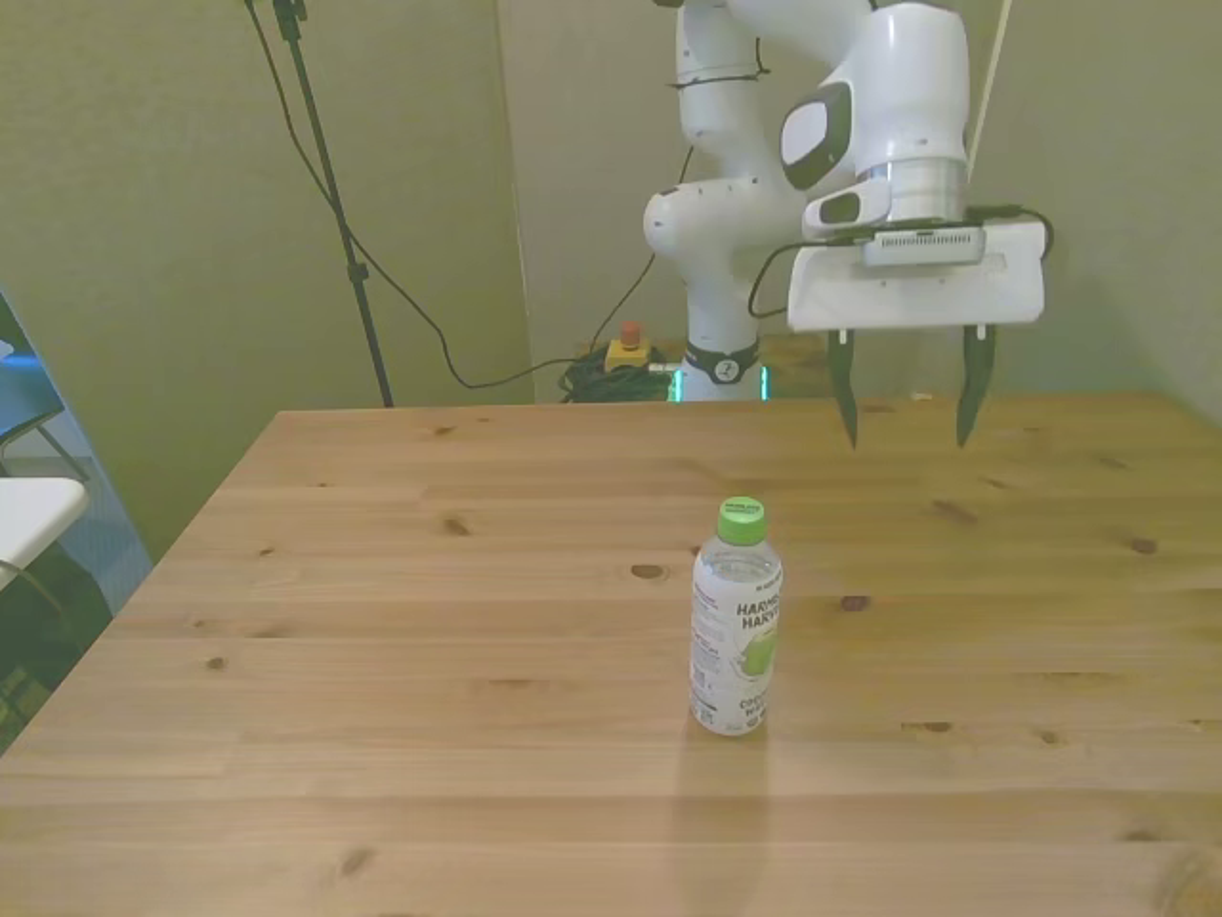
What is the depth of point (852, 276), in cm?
62.0
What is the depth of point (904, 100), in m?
0.57
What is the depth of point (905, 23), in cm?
56.8
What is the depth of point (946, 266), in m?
0.60
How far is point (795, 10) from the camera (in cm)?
75.4
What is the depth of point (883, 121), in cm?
58.4
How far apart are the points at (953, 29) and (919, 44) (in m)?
0.03
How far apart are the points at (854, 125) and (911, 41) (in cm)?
7.0
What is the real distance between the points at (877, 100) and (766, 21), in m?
0.27
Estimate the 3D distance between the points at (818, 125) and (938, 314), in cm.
19.4
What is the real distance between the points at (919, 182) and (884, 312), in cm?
10.1
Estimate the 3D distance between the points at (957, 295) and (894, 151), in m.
0.12
